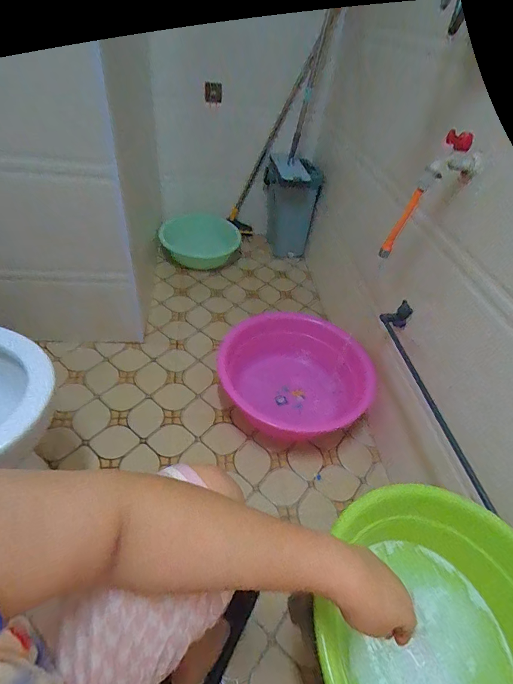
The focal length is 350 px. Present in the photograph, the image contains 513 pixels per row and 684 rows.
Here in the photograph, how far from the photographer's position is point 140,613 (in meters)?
0.352

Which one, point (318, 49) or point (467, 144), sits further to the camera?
point (318, 49)

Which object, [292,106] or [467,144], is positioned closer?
[467,144]

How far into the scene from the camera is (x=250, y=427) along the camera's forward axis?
997 millimetres

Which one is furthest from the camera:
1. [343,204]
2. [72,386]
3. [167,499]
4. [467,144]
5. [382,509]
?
[343,204]

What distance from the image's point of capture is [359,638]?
18.92 inches

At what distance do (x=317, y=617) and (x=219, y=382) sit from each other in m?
0.751

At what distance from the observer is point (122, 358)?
1.126 metres

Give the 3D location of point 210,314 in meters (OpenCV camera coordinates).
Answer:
(-0.175, -0.103, 1.307)

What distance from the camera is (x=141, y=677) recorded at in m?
0.362

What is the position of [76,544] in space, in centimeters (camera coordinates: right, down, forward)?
(-15.1, 17.0, 28.9)

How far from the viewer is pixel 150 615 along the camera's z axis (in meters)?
0.354

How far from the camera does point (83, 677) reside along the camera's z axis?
33.3 centimetres

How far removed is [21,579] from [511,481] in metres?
0.763

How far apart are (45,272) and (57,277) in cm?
3.2

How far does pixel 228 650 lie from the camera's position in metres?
0.642

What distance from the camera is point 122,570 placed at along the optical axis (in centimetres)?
31.0

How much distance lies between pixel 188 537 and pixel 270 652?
1.802ft

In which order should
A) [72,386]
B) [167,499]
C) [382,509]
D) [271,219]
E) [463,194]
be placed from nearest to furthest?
[167,499] → [382,509] → [463,194] → [72,386] → [271,219]

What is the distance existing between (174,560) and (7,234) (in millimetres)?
1025

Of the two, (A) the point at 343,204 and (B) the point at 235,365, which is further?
(A) the point at 343,204

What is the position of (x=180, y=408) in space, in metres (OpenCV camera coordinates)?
(-0.230, 0.199, 1.040)

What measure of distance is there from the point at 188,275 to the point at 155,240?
0.651 ft
